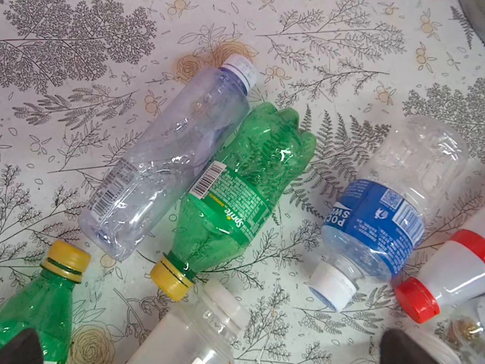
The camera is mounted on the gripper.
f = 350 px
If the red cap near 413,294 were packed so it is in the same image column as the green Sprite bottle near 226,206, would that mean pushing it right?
No
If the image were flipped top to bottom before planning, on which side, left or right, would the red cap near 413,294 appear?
Right
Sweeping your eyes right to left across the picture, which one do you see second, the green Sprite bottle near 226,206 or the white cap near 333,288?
The green Sprite bottle
